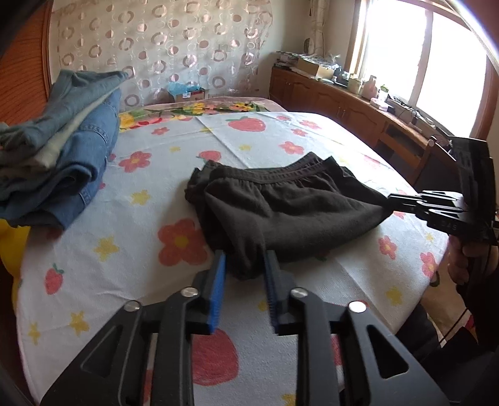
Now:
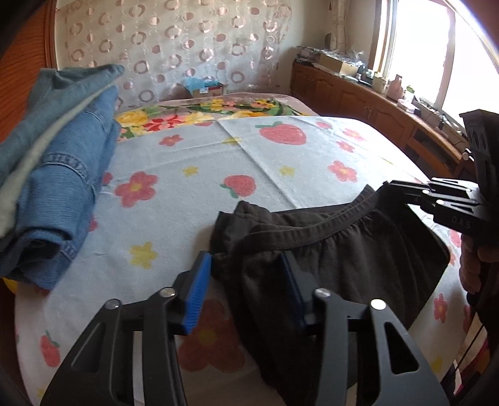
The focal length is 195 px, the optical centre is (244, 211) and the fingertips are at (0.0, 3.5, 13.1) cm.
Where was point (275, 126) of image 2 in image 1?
[242, 119]
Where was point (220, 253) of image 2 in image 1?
[192, 184]
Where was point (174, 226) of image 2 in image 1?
[163, 180]
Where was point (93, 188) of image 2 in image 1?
[106, 156]
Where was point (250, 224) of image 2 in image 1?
[213, 169]
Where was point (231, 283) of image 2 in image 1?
[199, 201]
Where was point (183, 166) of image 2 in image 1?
[170, 146]
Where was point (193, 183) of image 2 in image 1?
[176, 156]
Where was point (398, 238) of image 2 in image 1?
[331, 187]
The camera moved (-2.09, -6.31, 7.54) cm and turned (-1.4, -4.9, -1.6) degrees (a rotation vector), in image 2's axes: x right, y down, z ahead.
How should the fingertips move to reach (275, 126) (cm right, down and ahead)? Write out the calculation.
Match in image 1: (242, 119)
Lens distortion: too large to triangulate
Depth by eye ≈ 30.8 cm
Right of the camera ≈ 5.3 cm
Down from the camera ≈ -14.6 cm
Offset = (right, down, depth) − fingertips = (5.3, -14.6, 30.8) − (0.0, 3.5, 13.1) = (5.3, -18.1, 17.7) cm
Would the fingertips close on that exact spot? no
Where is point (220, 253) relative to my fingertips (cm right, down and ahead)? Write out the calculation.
Match in image 1: (192, 184)
Lens distortion: small
Corrected for the turn = (192, 184) rotated by (1.4, 4.9, 1.6) degrees = (210, 178)
Shift in y = 178 − 253 = -75 px
Pixels from centre = 178 − 211 = -33 px
Depth = (focal length × move down − pixels from centre × move ahead) ÷ shift = (195 × (-6.31) − (-33) × 7.54) ÷ (-75) = (-1230.45 − (-248.82)) ÷ (-75) = -981.63 ÷ (-75) = 13.1 cm
Right of the camera = (x − centre x) × depth ÷ focal length = (220 − 244) × 13.1 ÷ 195 = -1.6 cm
Down from the camera = (y − centre y) × depth ÷ focal length = (253 − 211) × 13.1 ÷ 195 = 2.8 cm
Offset = (right, down, depth) − fingertips = (-1.6, 2.8, 13.1) − (0.0, 3.5, 13.1) = (-1.6, -0.7, 0.0) cm
Would the fingertips close on that exact spot? yes
